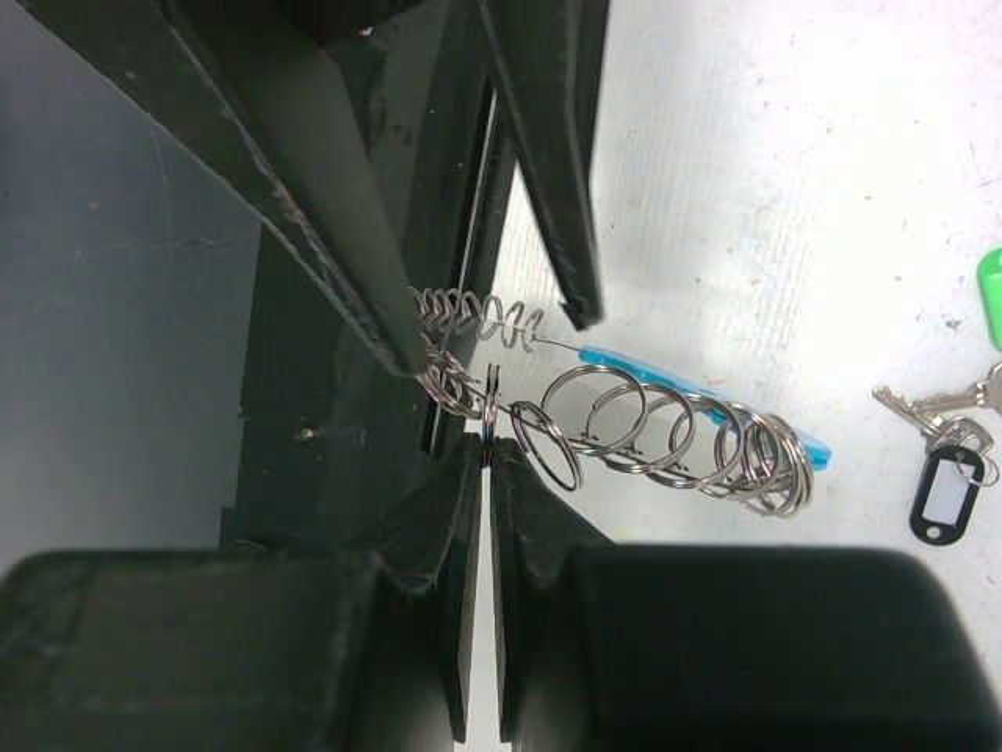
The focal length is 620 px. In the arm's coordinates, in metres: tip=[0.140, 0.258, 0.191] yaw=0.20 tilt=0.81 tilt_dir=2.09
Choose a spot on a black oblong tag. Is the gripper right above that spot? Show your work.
Black oblong tag: at (955, 469)
Where the gripper would land: (604, 372)
Offset right in the picture ≈ 0.165 m
Offset up in the picture ≈ -0.037 m
Picture right, in the arm's axes = (cos(yaw), sin(yaw)) = (cos(0.20), sin(0.20)) = (0.980, 0.199)
Picture up, in the arm's axes = (-sin(yaw), cos(yaw)) = (-0.199, 0.980)
Move = offset right · picture right + offset up · picture up = 0.165 · (0.980, 0.199) + (-0.037) · (-0.199, 0.980) = (0.169, -0.003) m
Target = tip + move = (0.140, 0.258) + (0.169, -0.003) = (0.309, 0.255) m
Length of the move = √(0.169² + (-0.003)²) = 0.169 m
Lined up (within 0.02 m)? 0.169 ≥ 0.02, so no
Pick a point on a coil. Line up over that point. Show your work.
Coil: at (446, 312)
Where the gripper would land: (604, 372)
Offset right in the picture ≈ -0.091 m
Offset up in the picture ≈ 0.031 m
Picture right, in the arm's axes = (cos(yaw), sin(yaw)) = (cos(0.20), sin(0.20)) = (0.980, 0.199)
Picture up, in the arm's axes = (-sin(yaw), cos(yaw)) = (-0.199, 0.980)
Move = offset right · picture right + offset up · picture up = -0.091 · (0.980, 0.199) + 0.031 · (-0.199, 0.980) = (-0.095, 0.012) m
Target = tip + move = (0.140, 0.258) + (-0.095, 0.012) = (0.045, 0.270) m
Length of the move = √((-0.095)² + 0.012²) = 0.096 m
Lined up already (within 0.02 m)? 0.096 ≥ 0.02, so no
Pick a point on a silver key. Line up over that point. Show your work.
Silver key: at (987, 392)
Where the gripper would land: (604, 372)
Offset right in the picture ≈ 0.174 m
Offset up in the picture ≈ -0.002 m
Picture right, in the arm's axes = (cos(yaw), sin(yaw)) = (cos(0.20), sin(0.20)) = (0.980, 0.199)
Picture up, in the arm's axes = (-sin(yaw), cos(yaw)) = (-0.199, 0.980)
Move = offset right · picture right + offset up · picture up = 0.174 · (0.980, 0.199) + (-0.002) · (-0.199, 0.980) = (0.171, 0.033) m
Target = tip + move = (0.140, 0.258) + (0.171, 0.033) = (0.311, 0.291) m
Length of the move = √(0.171² + 0.033²) = 0.174 m
Lined up already (within 0.02 m)? 0.174 ≥ 0.02, so no
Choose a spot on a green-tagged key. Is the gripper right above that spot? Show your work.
Green-tagged key: at (990, 270)
Where the gripper would land: (604, 372)
Offset right in the picture ≈ 0.171 m
Offset up in the picture ≈ 0.053 m
Picture right, in the arm's axes = (cos(yaw), sin(yaw)) = (cos(0.20), sin(0.20)) = (0.980, 0.199)
Picture up, in the arm's axes = (-sin(yaw), cos(yaw)) = (-0.199, 0.980)
Move = offset right · picture right + offset up · picture up = 0.171 · (0.980, 0.199) + 0.053 · (-0.199, 0.980) = (0.157, 0.086) m
Target = tip + move = (0.140, 0.258) + (0.157, 0.086) = (0.297, 0.344) m
Length of the move = √(0.157² + 0.086²) = 0.179 m
Lined up (within 0.02 m)? 0.179 ≥ 0.02, so no
